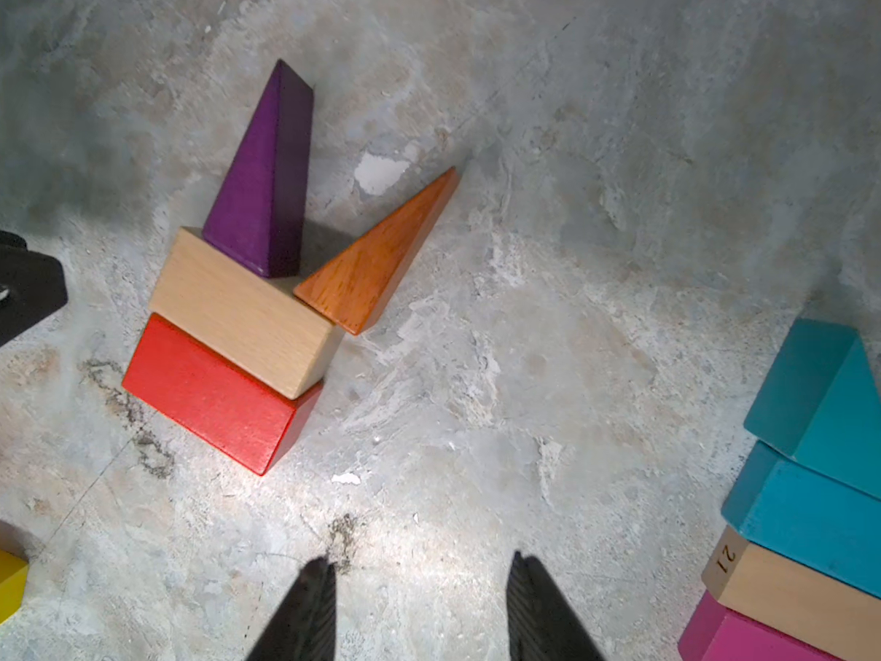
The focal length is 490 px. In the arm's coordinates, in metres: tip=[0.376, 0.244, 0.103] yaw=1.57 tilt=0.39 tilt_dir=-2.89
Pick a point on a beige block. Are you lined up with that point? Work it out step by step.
Beige block: pixel (238, 312)
Spot straight below the gripper: (441, 459)
Gap right in the picture ≈ -0.067 m
Gap up in the picture ≈ 0.053 m
Picture right, in the arm's axes = (cos(yaw), sin(yaw)) = (cos(1.57), sin(1.57)) = (0.001, 1.000)
Picture up, in the arm's axes = (-sin(yaw), cos(yaw)) = (-1.000, 0.001)
Move = gap right × picture right + gap up × picture up = -0.067 × (0.001, 1.000) + 0.053 × (-1.000, 0.001) = (-0.053, -0.067) m
Goal = tip + move = (0.376, 0.244) + (-0.053, -0.067) = (0.323, 0.177) m
Distance to move = √((-0.053)² + (-0.067)²) = 0.085 m
Lined up (within 0.02 m)? 0.085 ≥ 0.02, so no
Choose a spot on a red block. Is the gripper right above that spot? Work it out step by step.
Red block: pixel (190, 385)
Spot straight below the gripper: (441, 459)
Gap right in the picture ≈ -0.085 m
Gap up in the picture ≈ 0.030 m
Picture right, in the arm's axes = (cos(yaw), sin(yaw)) = (cos(1.57), sin(1.57)) = (0.001, 1.000)
Picture up, in the arm's axes = (-sin(yaw), cos(yaw)) = (-1.000, 0.001)
Move = gap right × picture right + gap up × picture up = -0.085 × (0.001, 1.000) + 0.030 × (-1.000, 0.001) = (-0.030, -0.085) m
Goal = tip + move = (0.376, 0.244) + (-0.030, -0.085) = (0.346, 0.159) m
Distance to move = √((-0.030)² + (-0.085)²) = 0.090 m
Lined up (within 0.02 m)? 0.090 ≥ 0.02, so no
